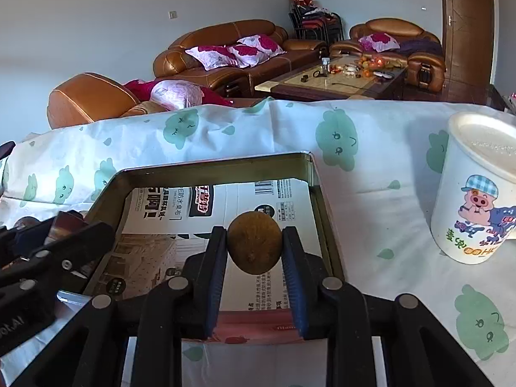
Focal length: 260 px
width across the small brown round fruit at (254, 235): 24 millimeters
the small brown round fruit at (254, 235) range from camera: 108 millimeters
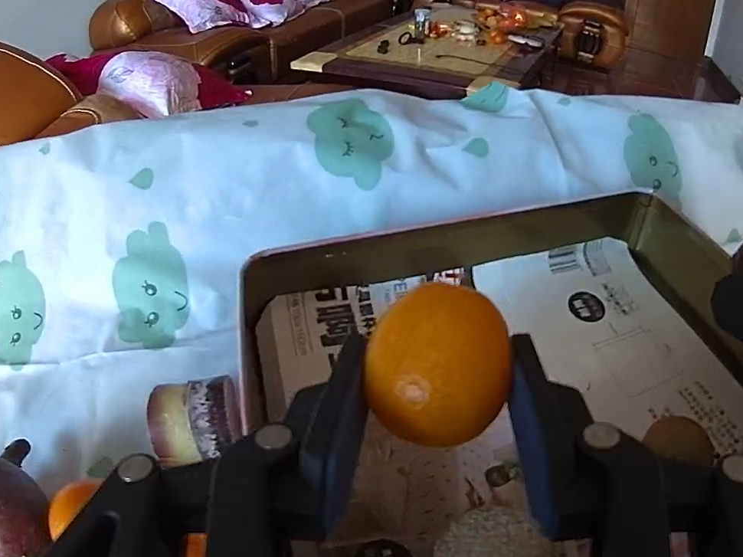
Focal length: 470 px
width across the orange at (440, 350): 33 millimeters
the orange at (440, 350) range from camera: 98 millimeters
